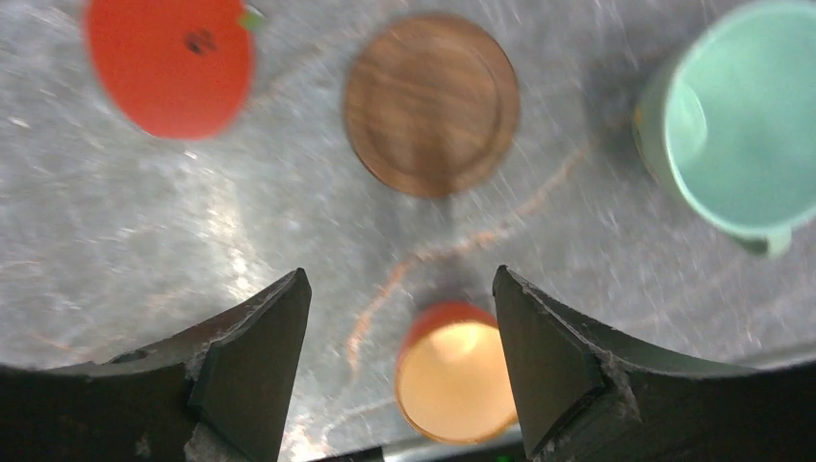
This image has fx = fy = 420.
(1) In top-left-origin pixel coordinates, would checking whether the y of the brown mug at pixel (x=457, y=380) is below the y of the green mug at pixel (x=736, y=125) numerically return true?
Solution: No
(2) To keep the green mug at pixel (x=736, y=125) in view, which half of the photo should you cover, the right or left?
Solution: Left
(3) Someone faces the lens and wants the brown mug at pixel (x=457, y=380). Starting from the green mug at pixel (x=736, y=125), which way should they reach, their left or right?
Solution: Right
